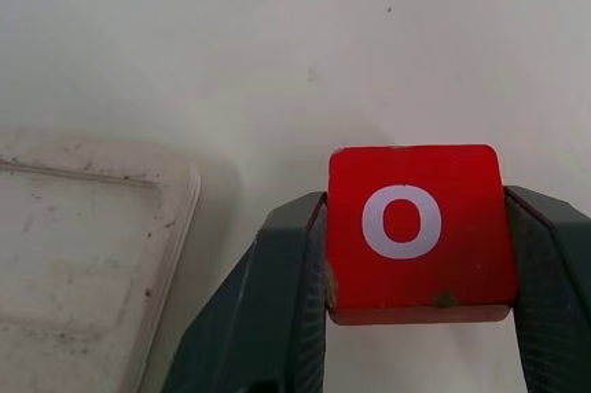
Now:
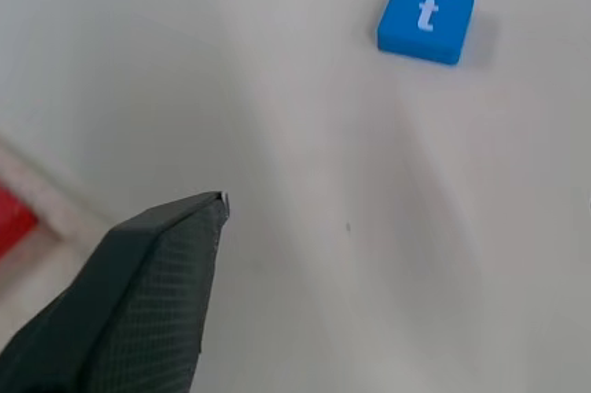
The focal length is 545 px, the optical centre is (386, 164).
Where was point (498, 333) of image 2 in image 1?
[570, 57]
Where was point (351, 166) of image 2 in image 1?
out of view
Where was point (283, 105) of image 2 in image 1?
out of view
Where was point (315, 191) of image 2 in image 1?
[324, 10]
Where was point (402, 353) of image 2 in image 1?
[491, 110]
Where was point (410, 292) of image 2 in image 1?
[469, 58]
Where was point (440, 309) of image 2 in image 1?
[506, 61]
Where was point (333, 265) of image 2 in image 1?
[381, 66]
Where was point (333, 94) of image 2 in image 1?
out of view
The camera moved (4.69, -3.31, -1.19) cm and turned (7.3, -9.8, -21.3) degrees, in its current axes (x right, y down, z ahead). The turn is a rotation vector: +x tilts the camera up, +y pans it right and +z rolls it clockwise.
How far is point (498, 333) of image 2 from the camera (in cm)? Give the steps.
Same point in image 1: (570, 57)
Lens distortion: small
Corrected for the turn = (570, 57) rotated by (-7.3, 9.8, 21.3) degrees = (693, 218)
Shift in x = 693 − 498 = 195 px
Pixels from centre = 693 − 386 = 307 px
Depth = (focal length × move right − pixels from centre × move ahead) ÷ shift = (545 × 4.69 − 307 × (-1.19)) ÷ 195 = (2556.05 − (-365.33)) ÷ 195 = 2921.38 ÷ 195 = 15.0 cm
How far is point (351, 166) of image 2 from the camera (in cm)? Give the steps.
Same point in image 1: out of view, so can't triangulate
Estimated depth ≈ 18.4 cm
